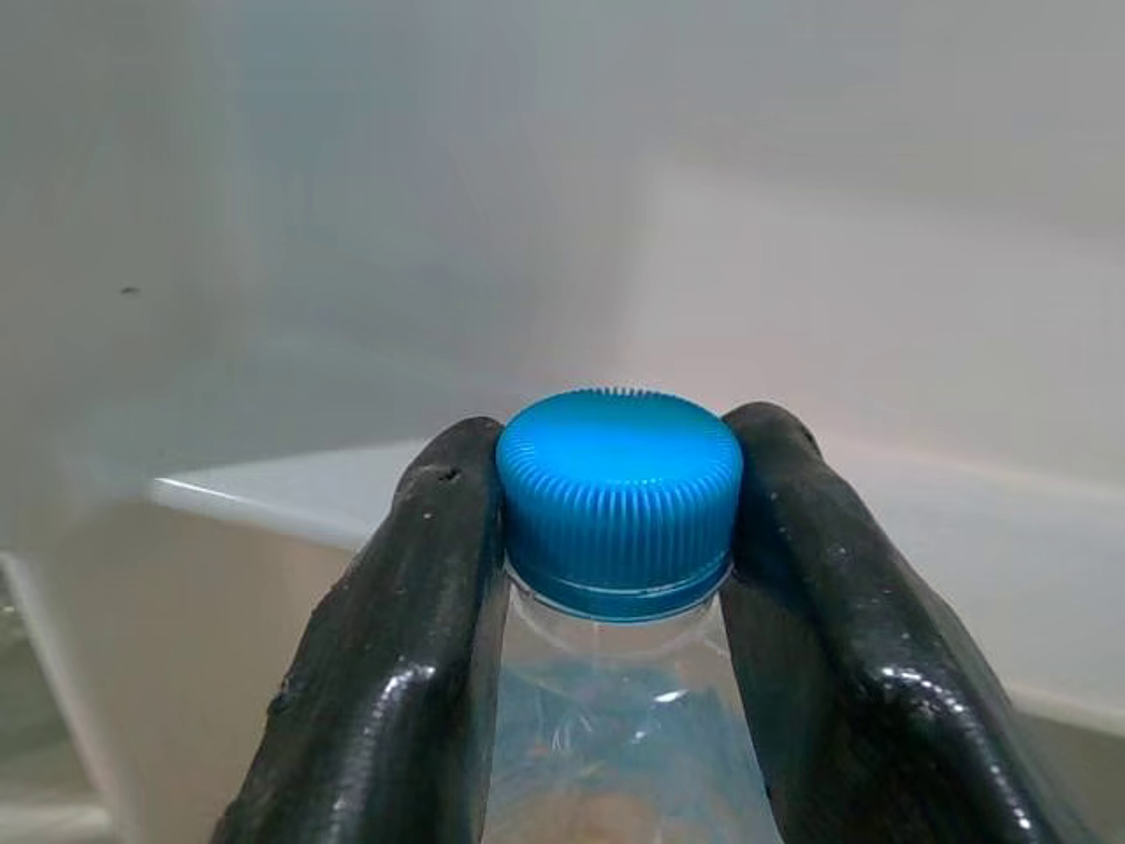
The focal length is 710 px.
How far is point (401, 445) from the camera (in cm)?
17.8
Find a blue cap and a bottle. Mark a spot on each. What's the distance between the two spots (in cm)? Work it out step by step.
Blue cap: at (619, 479), depth ≈ 7.6 cm
Bottle: at (603, 552), depth ≈ 7.5 cm
Gap in the image plane ≈ 0.8 cm
Depth gap = 7.6 - 7.5 = 0.1 cm
Distance = sqrt(gap in the image plane^2 + depth gap^2) = sqrt(0.8^2 + 0.1^2) = 0.8 cm
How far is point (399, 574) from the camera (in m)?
0.064
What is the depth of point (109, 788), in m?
0.211
